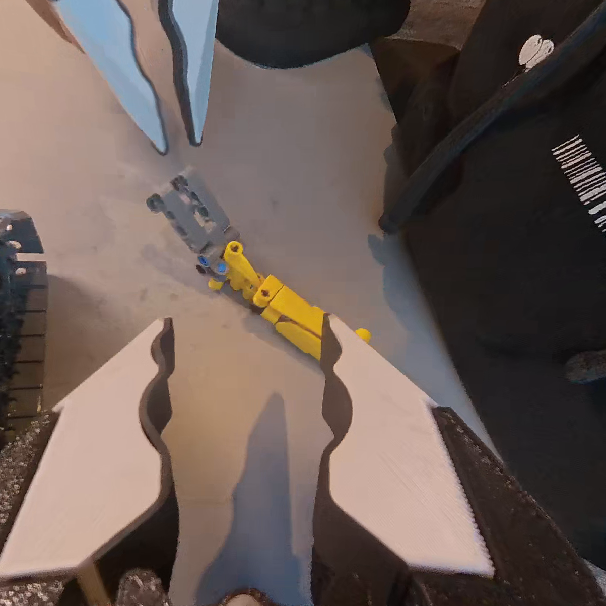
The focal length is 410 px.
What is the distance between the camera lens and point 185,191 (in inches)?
8.09

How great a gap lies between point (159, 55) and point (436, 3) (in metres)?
0.260

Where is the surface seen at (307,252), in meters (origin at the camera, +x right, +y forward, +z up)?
(0.000, 0.238, 0.026)

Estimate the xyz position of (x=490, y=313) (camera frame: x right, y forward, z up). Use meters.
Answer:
(0.085, 0.202, -0.007)

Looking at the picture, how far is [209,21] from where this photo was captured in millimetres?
188

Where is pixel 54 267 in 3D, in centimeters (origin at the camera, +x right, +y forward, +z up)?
(-12.0, 18.6, 1.6)

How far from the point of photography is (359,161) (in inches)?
11.25

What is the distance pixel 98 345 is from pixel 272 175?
0.473ft

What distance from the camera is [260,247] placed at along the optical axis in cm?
23.0

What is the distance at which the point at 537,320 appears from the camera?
18.5cm

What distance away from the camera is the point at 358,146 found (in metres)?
0.292

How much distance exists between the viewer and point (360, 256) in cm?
24.9

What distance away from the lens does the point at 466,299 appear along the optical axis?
21.3cm

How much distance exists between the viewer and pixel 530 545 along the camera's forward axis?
65mm
